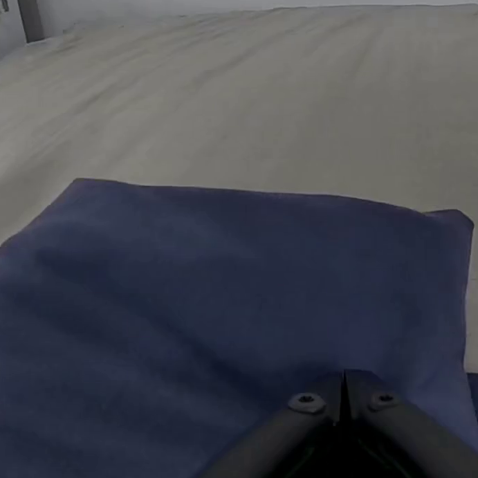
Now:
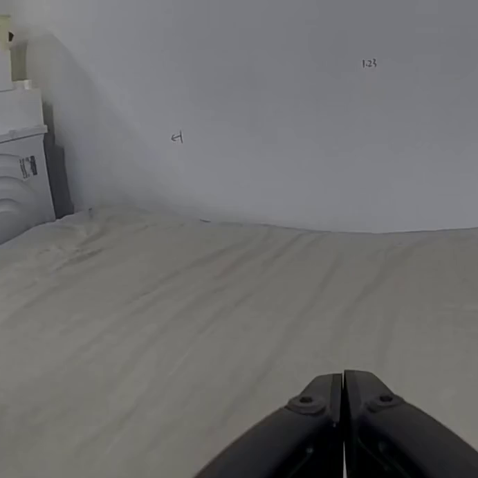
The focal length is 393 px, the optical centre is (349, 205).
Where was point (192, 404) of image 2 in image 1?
[164, 80]
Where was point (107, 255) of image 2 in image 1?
[82, 44]
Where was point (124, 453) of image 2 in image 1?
[83, 121]
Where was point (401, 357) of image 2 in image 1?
[388, 44]
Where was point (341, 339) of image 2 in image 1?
[324, 38]
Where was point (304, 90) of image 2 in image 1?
out of view
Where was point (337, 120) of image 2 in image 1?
out of view
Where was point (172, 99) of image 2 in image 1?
out of view
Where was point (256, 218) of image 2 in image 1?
[234, 8]
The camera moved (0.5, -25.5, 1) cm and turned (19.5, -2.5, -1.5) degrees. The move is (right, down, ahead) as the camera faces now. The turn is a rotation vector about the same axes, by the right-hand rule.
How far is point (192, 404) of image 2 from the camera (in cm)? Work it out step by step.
Same point in image 1: (164, 80)
Lens distortion: too large to triangulate
Depth by eye ≈ 43.2 cm
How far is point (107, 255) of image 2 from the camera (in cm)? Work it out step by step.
Same point in image 1: (82, 44)
Lens distortion: too large to triangulate
Depth by eye ≈ 87.6 cm
